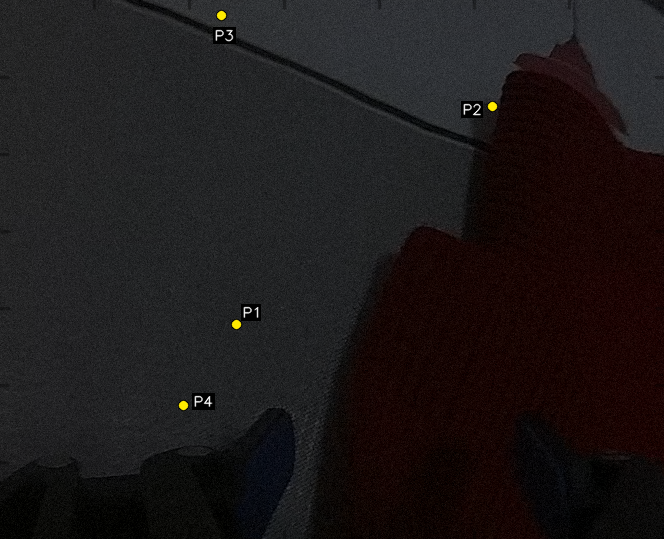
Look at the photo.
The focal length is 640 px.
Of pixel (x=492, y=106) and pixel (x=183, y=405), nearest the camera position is pixel (x=183, y=405).
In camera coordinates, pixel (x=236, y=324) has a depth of 22.2 cm.
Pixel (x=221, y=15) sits 26.0 cm from the camera.
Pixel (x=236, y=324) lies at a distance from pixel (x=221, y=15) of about 13.4 cm.
